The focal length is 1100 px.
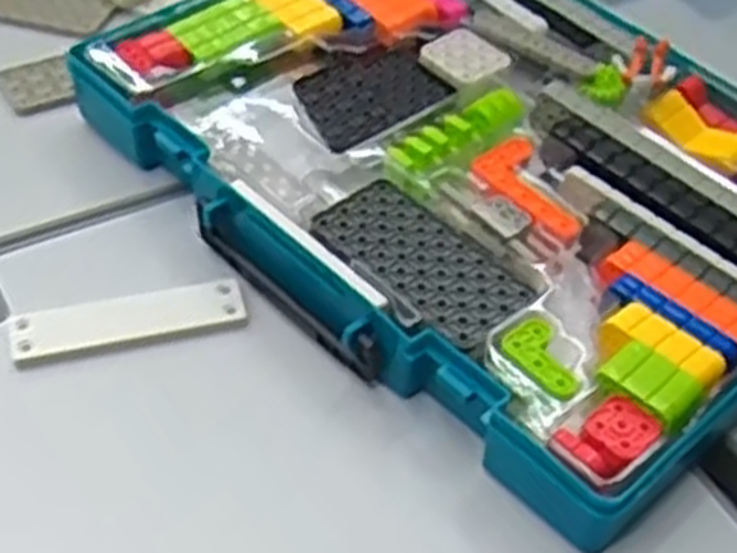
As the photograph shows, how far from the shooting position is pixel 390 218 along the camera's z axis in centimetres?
50.4

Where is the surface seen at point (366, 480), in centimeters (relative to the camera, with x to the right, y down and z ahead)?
(-0.1, 8.2, 43.9)

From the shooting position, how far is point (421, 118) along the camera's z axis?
22.19 inches

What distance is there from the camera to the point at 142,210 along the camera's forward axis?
540 mm

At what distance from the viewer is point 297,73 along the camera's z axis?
0.563 meters

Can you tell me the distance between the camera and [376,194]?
1.671 ft

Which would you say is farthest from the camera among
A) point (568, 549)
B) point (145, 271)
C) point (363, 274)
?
point (145, 271)

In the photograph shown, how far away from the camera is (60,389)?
464 millimetres

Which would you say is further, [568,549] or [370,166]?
[370,166]

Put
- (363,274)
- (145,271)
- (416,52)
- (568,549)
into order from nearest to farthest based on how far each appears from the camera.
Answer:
(568,549) < (363,274) < (145,271) < (416,52)

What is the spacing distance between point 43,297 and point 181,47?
5.97 inches

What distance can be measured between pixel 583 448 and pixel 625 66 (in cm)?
24.5

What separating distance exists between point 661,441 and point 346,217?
173mm

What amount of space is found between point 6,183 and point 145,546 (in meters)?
0.227

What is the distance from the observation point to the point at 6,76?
61.3 centimetres

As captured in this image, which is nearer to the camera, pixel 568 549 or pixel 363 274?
pixel 568 549

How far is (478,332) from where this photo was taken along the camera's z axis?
0.459 m

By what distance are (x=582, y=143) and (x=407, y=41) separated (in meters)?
0.113

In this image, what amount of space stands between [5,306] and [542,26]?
318 mm

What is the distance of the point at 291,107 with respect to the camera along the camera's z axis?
1.841 ft

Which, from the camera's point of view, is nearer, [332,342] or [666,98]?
[332,342]

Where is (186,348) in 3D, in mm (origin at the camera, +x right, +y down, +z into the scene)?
(-79, 31, 484)

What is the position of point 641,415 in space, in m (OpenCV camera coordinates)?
(0.108, 0.055, 0.428)
